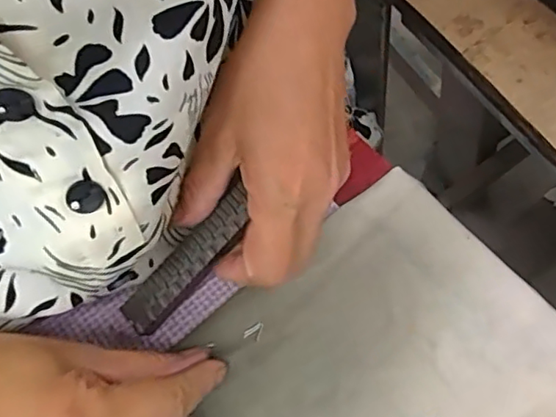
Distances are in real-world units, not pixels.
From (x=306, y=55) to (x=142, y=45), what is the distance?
73 mm

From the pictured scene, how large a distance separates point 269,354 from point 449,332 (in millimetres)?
87

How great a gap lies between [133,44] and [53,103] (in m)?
0.03

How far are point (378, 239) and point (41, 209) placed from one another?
15.8 cm

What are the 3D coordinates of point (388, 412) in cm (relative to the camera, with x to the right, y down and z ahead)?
(5.3, 9.4, 26.3)

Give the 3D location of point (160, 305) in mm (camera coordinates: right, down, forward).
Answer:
(-52, 45, 285)

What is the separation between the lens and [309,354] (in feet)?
0.91

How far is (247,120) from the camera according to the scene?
239 millimetres

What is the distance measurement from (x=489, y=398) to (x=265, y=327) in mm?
112

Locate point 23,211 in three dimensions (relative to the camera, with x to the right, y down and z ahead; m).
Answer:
(-0.085, 0.000, 0.214)

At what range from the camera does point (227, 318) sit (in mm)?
291

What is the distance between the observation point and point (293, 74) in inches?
9.45

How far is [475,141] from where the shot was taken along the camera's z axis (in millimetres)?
876

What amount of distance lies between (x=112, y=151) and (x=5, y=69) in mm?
45

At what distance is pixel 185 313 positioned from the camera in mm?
298

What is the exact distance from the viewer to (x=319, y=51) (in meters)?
0.25

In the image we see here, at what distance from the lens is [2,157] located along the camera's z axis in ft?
0.68

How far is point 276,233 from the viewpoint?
239 millimetres
